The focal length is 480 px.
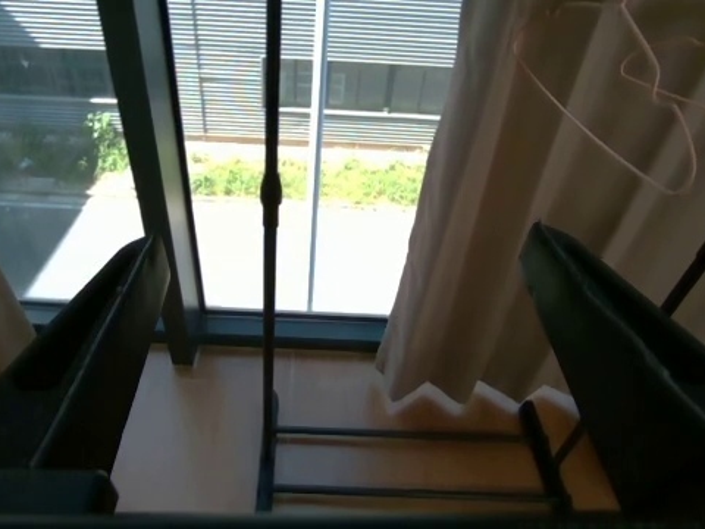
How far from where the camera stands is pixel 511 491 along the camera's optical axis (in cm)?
132.2

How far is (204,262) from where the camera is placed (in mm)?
1455

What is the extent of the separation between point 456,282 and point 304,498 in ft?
2.209

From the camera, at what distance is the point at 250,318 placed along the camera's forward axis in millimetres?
1601

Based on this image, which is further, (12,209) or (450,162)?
(12,209)

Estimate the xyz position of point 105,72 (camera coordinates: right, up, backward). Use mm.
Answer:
(-573, 445, -1054)

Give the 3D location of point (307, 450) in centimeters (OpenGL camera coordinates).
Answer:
(-12.7, -51.6, -131.9)

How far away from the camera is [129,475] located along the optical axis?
1211mm

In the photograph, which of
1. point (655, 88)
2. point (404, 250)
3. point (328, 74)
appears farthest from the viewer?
point (404, 250)

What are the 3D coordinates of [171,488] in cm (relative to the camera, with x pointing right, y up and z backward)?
(-47.2, -58.4, -120.0)

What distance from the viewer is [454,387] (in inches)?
57.22

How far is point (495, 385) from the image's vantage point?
60.35 inches

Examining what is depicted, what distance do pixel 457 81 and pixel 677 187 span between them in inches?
19.98

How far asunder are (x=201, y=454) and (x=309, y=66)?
1040 mm

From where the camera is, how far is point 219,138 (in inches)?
46.82

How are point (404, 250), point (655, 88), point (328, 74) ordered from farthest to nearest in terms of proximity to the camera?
point (404, 250), point (328, 74), point (655, 88)

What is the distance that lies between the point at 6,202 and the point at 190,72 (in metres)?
0.673

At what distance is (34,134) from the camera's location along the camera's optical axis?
1129mm

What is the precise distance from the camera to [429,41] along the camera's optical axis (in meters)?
1.061

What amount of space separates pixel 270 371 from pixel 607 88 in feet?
2.717

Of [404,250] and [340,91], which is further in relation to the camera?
[404,250]

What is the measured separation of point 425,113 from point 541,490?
1049mm

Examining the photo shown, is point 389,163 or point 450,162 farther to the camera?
point 389,163
